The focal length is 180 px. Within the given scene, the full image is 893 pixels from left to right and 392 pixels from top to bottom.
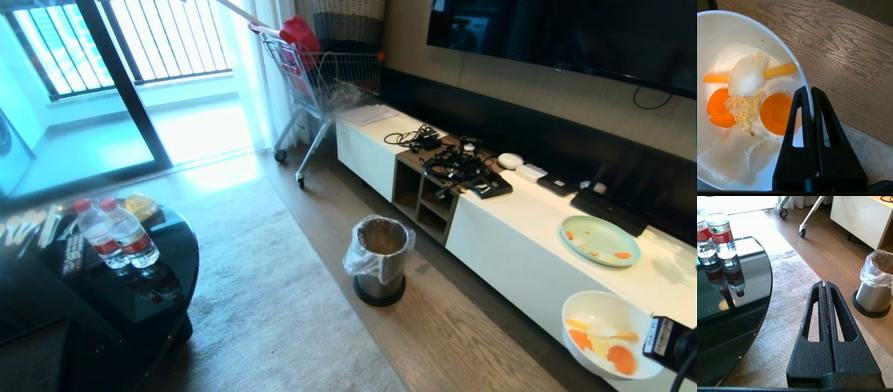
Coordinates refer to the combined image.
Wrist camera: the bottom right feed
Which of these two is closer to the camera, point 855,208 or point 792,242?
point 855,208

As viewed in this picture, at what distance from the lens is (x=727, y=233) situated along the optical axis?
21.66 inches

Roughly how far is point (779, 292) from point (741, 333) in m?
0.701

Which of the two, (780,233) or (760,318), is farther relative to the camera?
(780,233)

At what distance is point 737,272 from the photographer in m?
0.562

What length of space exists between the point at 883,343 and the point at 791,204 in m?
1.792

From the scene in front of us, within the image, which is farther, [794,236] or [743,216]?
[743,216]

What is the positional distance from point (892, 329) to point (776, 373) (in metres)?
0.651

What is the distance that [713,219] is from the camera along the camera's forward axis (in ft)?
1.701

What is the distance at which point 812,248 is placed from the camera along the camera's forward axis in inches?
58.38

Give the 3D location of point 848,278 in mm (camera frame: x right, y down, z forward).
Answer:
(382, -111, 1237)

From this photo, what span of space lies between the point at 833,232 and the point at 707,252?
135.9 cm

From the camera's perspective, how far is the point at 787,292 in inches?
43.79

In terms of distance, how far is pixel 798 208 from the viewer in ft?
6.731

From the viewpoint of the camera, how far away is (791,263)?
1.312 m

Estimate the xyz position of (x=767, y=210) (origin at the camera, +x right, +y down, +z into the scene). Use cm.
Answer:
(-29.6, -89.0, 195.2)

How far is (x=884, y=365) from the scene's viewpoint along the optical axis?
79.5 centimetres

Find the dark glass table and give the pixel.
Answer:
[716, 305]
